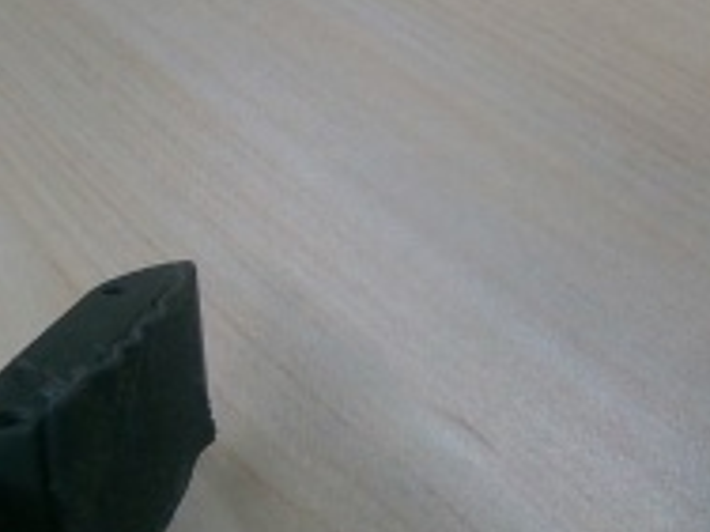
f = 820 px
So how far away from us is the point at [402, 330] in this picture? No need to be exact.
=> Roughly 0.11 m.
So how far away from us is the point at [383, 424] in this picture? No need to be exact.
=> Roughly 0.11 m.
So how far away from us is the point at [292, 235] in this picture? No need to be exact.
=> Roughly 0.13 m.
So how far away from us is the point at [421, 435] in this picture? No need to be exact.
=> Roughly 0.11 m.
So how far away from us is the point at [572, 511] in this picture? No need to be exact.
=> Roughly 0.10 m.
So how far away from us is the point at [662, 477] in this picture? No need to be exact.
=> Roughly 0.10 m.
